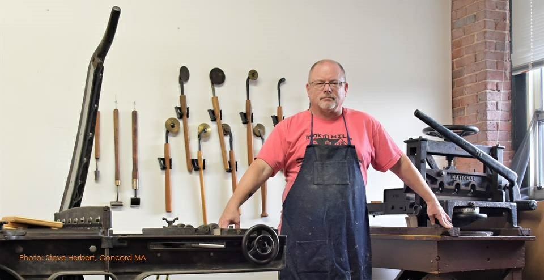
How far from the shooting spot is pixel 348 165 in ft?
8.80

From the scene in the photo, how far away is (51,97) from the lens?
3568mm

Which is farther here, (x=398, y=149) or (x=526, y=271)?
(x=526, y=271)

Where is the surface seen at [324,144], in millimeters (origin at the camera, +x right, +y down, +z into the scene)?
(242, 19, 2719)

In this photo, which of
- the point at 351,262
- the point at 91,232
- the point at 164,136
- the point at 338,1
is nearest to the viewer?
the point at 91,232

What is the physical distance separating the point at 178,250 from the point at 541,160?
3.50 metres

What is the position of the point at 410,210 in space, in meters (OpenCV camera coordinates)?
(0.75, 0.38, 3.23)

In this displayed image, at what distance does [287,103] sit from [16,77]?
1.76 meters

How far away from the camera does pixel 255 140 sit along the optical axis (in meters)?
4.08

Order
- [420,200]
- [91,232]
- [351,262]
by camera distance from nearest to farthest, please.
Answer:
[91,232] → [351,262] → [420,200]

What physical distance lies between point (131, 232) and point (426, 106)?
2.53 m

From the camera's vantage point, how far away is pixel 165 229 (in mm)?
1712

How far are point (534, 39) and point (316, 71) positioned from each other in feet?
7.82

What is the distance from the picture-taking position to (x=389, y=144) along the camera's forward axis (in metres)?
2.82

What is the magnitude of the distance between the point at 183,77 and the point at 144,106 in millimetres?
312

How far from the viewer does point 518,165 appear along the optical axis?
4.29 metres

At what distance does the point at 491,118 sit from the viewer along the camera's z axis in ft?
14.7

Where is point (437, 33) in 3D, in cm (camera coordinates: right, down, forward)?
(136, -87, 488)

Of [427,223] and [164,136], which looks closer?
[427,223]

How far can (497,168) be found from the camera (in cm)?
336

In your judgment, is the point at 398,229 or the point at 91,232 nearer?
the point at 91,232

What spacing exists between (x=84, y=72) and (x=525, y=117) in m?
3.19

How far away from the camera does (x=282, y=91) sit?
420 centimetres
